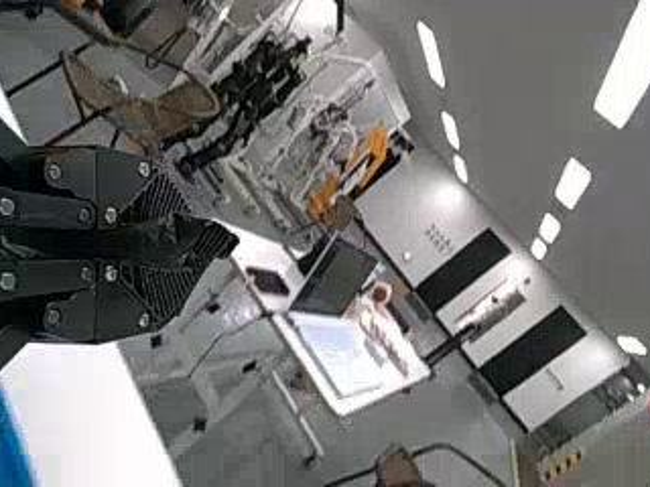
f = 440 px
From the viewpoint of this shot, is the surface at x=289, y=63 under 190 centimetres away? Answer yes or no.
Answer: No
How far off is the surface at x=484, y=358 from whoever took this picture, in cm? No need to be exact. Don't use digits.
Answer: Eight hundred seventy-two centimetres
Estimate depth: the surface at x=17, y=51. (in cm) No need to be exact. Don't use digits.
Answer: Two hundred sixty-six centimetres
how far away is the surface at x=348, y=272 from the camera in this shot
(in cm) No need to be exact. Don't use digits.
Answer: One hundred twenty-four centimetres
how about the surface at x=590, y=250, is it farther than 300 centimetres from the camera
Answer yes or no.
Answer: Yes
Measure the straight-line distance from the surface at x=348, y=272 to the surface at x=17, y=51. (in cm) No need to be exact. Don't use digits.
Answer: Two hundred sixty-seven centimetres
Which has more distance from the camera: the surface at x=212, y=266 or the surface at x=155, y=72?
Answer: The surface at x=155, y=72
